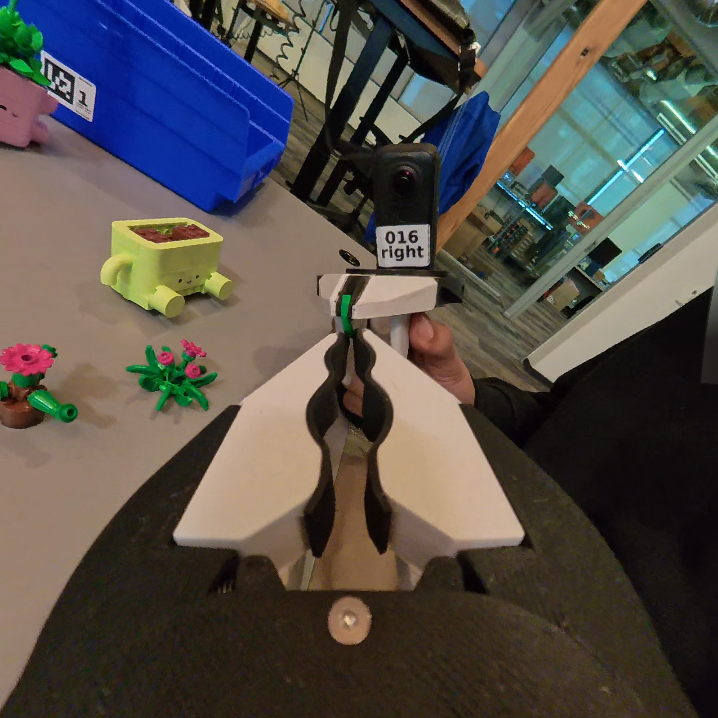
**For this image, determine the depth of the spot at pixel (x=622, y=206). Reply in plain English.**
I'd estimate 11 feet.

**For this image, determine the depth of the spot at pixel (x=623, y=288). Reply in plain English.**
I'd estimate 9 feet.

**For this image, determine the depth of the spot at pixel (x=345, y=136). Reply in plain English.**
I'd estimate 17 feet.

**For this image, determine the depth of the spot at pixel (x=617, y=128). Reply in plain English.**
I'd estimate 16 feet.

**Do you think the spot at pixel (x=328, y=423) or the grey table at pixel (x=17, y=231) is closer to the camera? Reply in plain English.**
Should be the spot at pixel (x=328, y=423).

